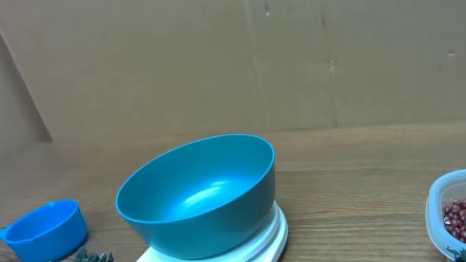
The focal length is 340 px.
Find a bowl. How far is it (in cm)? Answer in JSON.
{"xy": [194, 201], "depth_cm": 41.9}
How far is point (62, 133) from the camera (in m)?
0.913
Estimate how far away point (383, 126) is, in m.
0.610
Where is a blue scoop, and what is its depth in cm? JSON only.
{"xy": [46, 234], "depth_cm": 41.4}
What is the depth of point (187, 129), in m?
0.769
